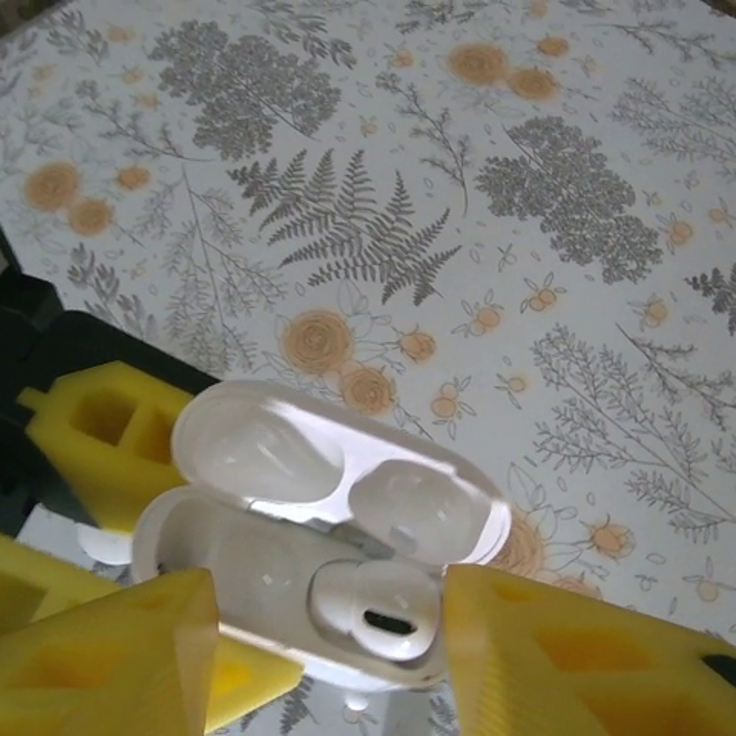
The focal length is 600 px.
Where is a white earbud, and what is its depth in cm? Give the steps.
Location: (382, 601)
Opposite edges: (310, 590), (438, 622)
Size in pixels = √((438 − 310)² + (622 − 590)²) = 132 px
Real size ≈ 2.1 cm
Depth = focal length × real size ÷ size in pixels = 600 × 2.1 ÷ 132 = 9.5 cm
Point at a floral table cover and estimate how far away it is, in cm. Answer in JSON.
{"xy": [505, 226], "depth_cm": 36.7}
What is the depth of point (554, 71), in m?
0.412
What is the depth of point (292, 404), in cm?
9.8
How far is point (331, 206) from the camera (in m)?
0.381
